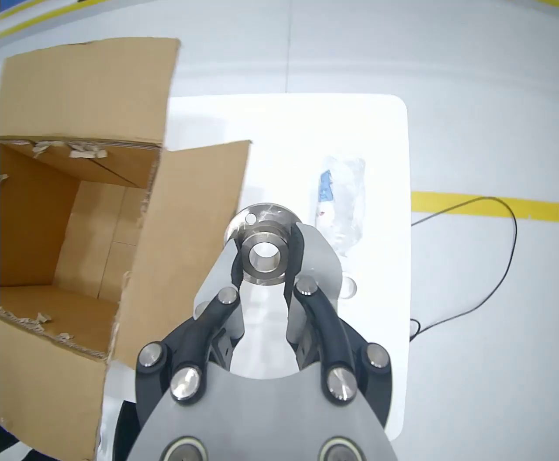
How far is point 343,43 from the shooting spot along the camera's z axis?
1.117m

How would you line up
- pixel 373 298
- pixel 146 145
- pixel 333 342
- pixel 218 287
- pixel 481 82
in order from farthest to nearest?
1. pixel 481 82
2. pixel 373 298
3. pixel 146 145
4. pixel 218 287
5. pixel 333 342

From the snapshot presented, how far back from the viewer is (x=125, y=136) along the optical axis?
23.0cm

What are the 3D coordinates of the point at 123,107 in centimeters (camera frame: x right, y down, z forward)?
(-17.0, -14.0, 22.9)

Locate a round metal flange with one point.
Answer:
(263, 245)

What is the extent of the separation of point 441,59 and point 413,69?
0.637ft

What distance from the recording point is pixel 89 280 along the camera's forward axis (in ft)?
1.258

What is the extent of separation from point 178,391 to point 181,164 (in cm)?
20.5

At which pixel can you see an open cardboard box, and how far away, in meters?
(66, 226), 0.404 meters

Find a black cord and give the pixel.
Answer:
(513, 249)

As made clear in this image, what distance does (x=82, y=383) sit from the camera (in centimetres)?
19.8

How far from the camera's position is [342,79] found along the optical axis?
1063mm

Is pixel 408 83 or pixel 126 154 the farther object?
pixel 408 83

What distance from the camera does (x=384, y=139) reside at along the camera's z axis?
1.219 ft

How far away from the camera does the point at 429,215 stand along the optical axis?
0.874 meters

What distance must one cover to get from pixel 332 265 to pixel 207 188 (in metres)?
0.149

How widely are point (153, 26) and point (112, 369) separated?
1.975m

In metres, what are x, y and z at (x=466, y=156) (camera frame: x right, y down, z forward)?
(0.898, -0.345, 0.915)

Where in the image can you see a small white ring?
(348,287)

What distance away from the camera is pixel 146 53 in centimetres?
22.5

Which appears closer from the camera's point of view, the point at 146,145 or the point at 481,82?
the point at 146,145
